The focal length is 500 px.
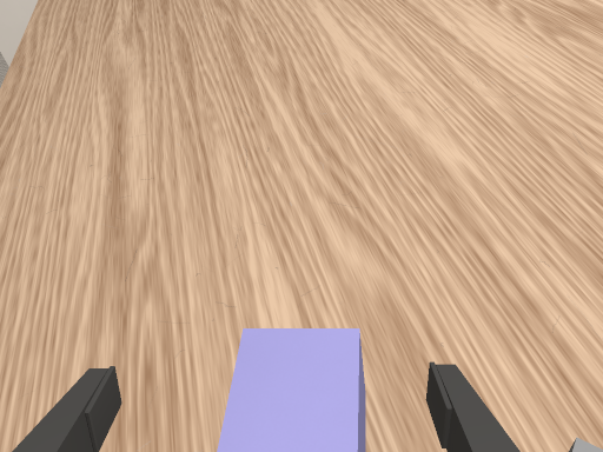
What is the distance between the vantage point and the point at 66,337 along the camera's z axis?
0.272 m

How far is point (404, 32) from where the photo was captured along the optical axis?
1.604ft

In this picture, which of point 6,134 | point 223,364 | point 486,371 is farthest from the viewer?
point 6,134

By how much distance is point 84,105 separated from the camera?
1.535ft

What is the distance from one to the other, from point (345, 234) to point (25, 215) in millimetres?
230

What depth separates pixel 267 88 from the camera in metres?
0.443

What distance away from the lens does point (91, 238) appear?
32.9 cm

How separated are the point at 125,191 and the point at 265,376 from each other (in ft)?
0.748

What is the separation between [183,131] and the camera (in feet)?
1.348

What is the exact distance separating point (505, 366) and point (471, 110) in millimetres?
216

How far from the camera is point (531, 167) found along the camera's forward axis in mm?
321

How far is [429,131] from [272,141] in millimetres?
116

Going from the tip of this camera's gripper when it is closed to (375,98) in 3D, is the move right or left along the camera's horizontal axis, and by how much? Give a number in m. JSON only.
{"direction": "right", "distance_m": 0.068}

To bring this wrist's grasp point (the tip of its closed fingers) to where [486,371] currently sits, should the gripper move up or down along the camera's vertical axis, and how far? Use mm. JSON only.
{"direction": "down", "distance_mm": 22}

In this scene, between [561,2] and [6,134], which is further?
[561,2]

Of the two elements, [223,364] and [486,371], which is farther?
[223,364]

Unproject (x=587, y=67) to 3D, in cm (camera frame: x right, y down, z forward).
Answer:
(22.7, -12.6, 39.8)

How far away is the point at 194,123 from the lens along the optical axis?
418 millimetres

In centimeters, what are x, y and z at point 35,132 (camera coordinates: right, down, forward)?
(-23.4, -8.3, 44.3)

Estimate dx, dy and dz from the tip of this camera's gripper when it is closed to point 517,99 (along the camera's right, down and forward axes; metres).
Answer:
(0.171, -0.139, 0.239)

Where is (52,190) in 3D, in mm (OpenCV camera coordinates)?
(-186, -27, 375)

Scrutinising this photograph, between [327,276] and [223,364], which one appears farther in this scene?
[327,276]

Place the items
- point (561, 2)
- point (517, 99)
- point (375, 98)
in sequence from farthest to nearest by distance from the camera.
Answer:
1. point (561, 2)
2. point (375, 98)
3. point (517, 99)

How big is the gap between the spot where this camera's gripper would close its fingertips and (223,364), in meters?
0.114

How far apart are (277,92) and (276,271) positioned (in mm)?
207

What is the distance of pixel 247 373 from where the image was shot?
182 millimetres
